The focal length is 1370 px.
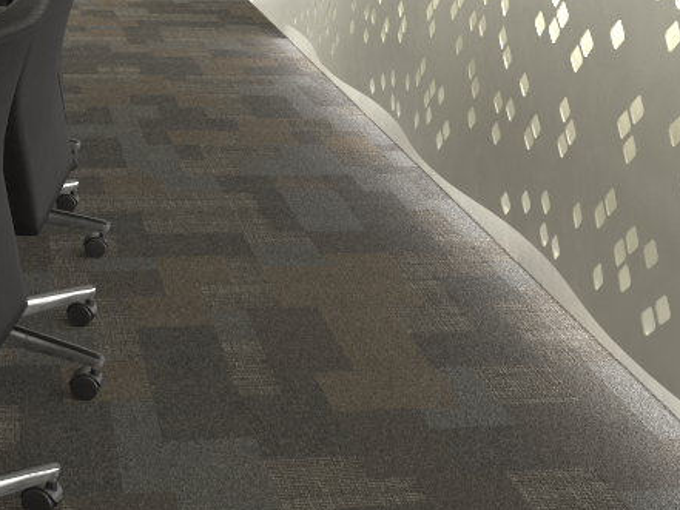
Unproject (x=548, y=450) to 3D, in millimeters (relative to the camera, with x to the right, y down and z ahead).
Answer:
(337, 317, 2223)

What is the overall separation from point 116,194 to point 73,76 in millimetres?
1414

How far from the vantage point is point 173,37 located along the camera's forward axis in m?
5.49

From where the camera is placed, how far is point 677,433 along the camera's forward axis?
231 centimetres

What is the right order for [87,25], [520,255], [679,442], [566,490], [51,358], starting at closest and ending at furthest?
[566,490]
[679,442]
[51,358]
[520,255]
[87,25]

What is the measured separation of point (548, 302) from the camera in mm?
2870

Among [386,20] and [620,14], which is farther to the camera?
[386,20]

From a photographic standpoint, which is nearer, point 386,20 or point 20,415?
point 20,415

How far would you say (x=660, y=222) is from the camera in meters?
2.25

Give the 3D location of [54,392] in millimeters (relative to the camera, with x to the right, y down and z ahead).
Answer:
(-485, 233, 2315)

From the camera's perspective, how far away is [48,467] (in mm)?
1903

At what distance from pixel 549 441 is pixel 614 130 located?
1.89 feet

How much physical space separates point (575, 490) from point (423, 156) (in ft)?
5.01

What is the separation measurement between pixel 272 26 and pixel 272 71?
3.09ft

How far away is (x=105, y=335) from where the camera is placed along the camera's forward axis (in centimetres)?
257

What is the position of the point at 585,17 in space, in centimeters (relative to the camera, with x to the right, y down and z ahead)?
(45, -44, 253)

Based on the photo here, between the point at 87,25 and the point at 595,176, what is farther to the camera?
the point at 87,25

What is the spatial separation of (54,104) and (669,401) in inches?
46.2

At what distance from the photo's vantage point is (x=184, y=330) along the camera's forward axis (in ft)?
8.55

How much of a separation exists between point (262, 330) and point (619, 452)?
0.74 metres

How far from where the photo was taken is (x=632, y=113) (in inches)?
99.2

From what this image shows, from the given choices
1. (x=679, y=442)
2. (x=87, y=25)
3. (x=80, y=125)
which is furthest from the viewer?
(x=87, y=25)

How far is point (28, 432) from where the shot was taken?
2.17 meters
